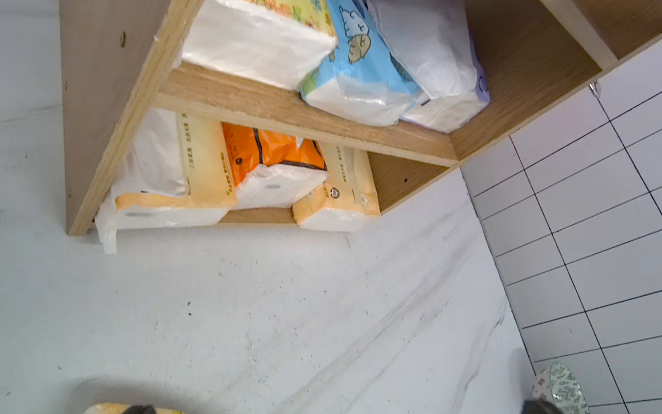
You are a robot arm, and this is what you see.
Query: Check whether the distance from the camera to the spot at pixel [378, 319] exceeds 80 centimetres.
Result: No
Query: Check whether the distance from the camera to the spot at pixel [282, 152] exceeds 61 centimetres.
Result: No
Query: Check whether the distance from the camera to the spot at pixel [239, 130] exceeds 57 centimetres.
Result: No
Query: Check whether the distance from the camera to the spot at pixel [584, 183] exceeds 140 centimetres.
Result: No
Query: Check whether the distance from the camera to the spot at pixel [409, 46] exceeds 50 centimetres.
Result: No
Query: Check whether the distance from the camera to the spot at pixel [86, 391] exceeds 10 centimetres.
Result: Yes
